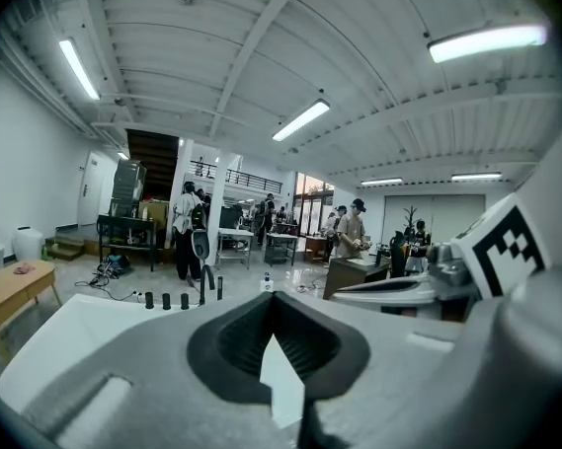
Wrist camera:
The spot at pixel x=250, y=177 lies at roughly 4.5 metres from the camera.
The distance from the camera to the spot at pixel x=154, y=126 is 2.0 metres.
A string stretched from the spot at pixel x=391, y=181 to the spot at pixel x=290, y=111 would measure 3.1 metres.
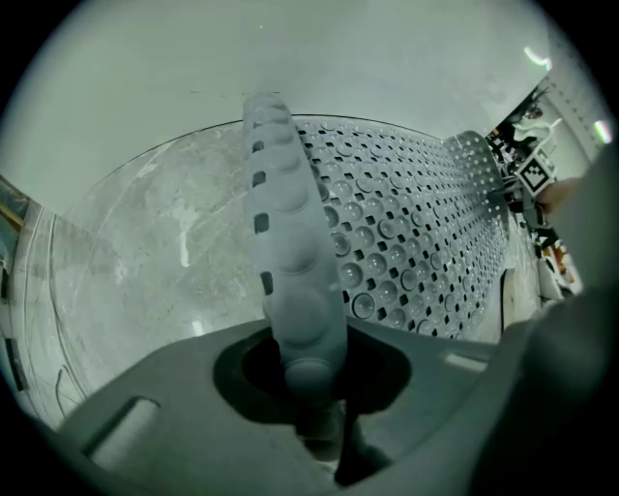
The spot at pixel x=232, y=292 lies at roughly 0.1 metres from the camera.
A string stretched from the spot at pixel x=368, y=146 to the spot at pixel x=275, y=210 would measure 0.2 metres.
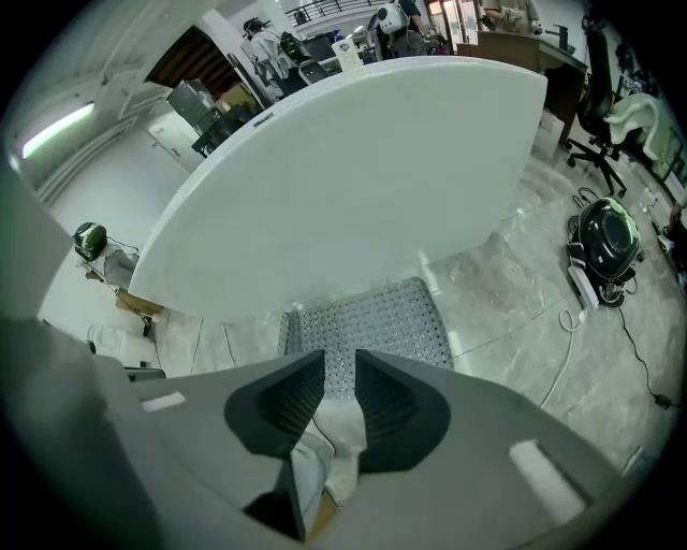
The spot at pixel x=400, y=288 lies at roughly 0.6 metres from the camera.
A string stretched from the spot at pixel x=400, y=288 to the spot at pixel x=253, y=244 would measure 0.5 metres.
